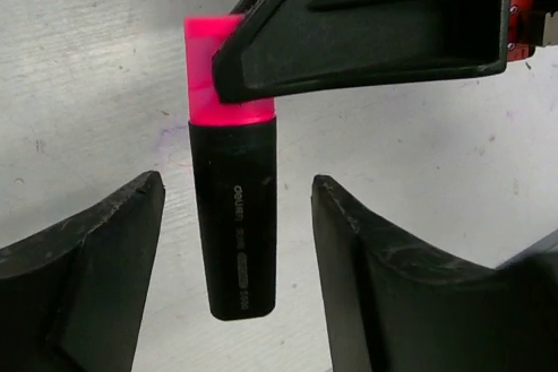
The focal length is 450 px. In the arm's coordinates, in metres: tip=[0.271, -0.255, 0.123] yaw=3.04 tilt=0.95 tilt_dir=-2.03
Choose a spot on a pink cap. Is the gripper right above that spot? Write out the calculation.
Pink cap: at (200, 76)
Spot straight below the gripper: (235, 184)
Offset right in the picture ≈ -0.017 m
Offset up in the picture ≈ 0.034 m
Picture right, in the arm's axes = (cos(yaw), sin(yaw)) = (cos(3.04), sin(3.04)) = (-0.995, 0.101)
Picture up, in the arm's axes = (-sin(yaw), cos(yaw)) = (-0.101, -0.995)
Move = offset right · picture right + offset up · picture up = -0.017 · (-0.995, 0.101) + 0.034 · (-0.101, -0.995) = (0.013, -0.036) m
Target = tip + move = (0.271, -0.255) + (0.013, -0.036) = (0.284, -0.291) m
Length of the move = √(0.013² + (-0.036)²) = 0.038 m
Lined up (within 0.02 m)? 0.038 ≥ 0.02, so no
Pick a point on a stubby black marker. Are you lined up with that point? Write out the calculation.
Stubby black marker: at (234, 221)
Spot straight below the gripper: (235, 184)
Offset right in the picture ≈ -0.002 m
Offset up in the picture ≈ -0.011 m
Picture right, in the arm's axes = (cos(yaw), sin(yaw)) = (cos(3.04), sin(3.04)) = (-0.995, 0.101)
Picture up, in the arm's axes = (-sin(yaw), cos(yaw)) = (-0.101, -0.995)
Move = offset right · picture right + offset up · picture up = -0.002 · (-0.995, 0.101) + (-0.011) · (-0.101, -0.995) = (0.003, 0.011) m
Target = tip + move = (0.271, -0.255) + (0.003, 0.011) = (0.274, -0.244) m
Length of the move = √(0.003² + 0.011²) = 0.011 m
Lined up (within 0.02 m)? 0.011 < 0.02, so yes
